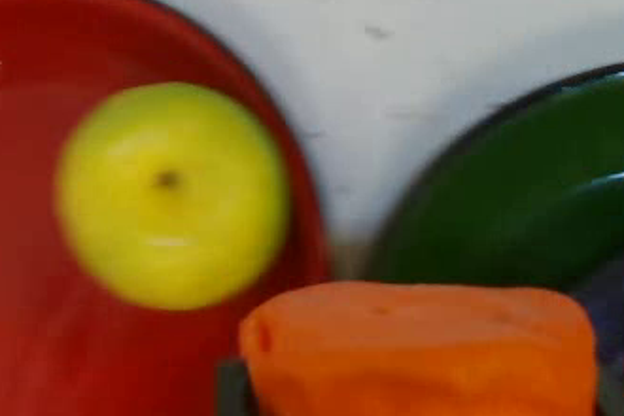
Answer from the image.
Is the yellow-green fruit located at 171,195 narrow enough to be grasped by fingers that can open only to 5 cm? no
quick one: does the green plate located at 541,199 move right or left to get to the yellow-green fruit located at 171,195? left
